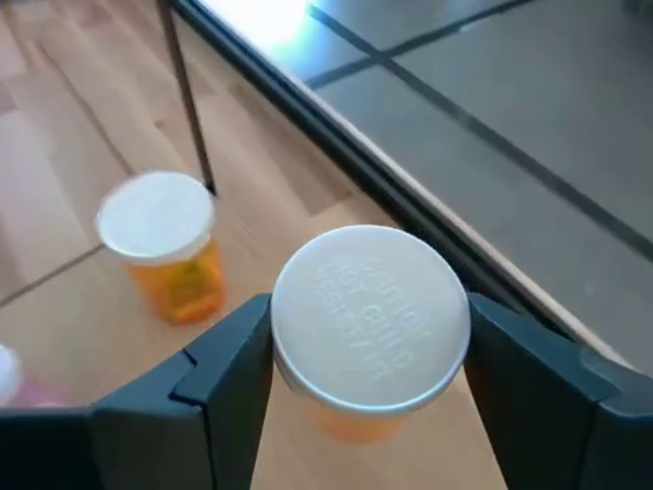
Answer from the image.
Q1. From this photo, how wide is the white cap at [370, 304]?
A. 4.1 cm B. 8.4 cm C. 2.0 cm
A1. A

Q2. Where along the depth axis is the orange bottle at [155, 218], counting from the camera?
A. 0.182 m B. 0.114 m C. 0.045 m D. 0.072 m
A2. A

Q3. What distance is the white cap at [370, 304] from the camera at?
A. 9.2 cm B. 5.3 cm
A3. A

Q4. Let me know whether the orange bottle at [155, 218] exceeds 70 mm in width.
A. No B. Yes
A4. A

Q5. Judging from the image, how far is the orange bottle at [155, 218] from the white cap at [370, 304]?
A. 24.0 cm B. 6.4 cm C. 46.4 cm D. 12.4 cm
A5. D

